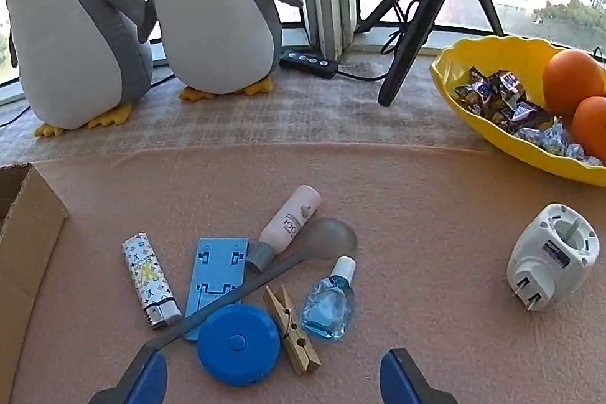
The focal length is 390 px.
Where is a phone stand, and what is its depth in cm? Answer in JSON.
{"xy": [218, 278], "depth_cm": 26.1}
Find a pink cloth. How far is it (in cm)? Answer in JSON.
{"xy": [456, 381], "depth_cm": 20.3}
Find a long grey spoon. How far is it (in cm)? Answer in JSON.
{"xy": [270, 268], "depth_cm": 25.7}
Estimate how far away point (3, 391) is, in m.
0.226
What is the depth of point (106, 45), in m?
0.345
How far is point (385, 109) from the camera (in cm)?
34.8
